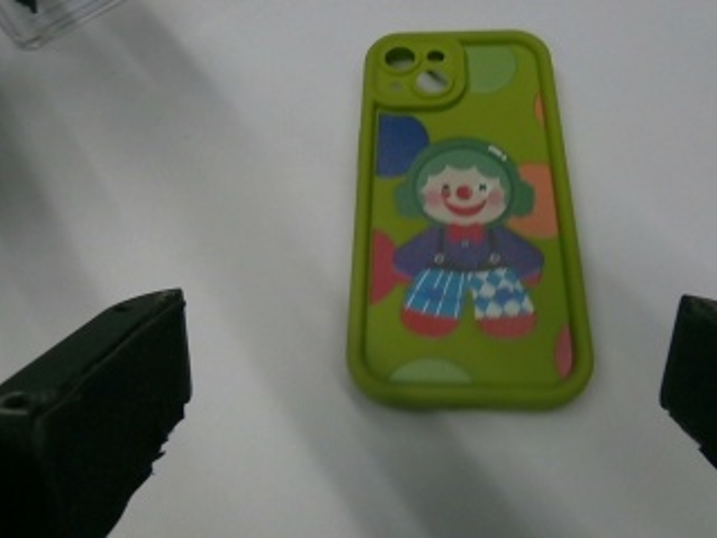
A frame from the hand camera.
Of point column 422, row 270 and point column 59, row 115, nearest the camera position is point column 422, row 270.
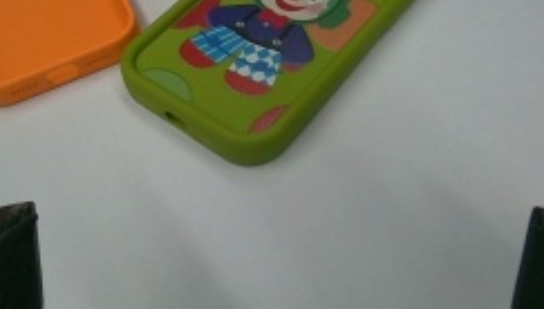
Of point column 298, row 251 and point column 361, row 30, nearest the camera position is point column 298, row 251.
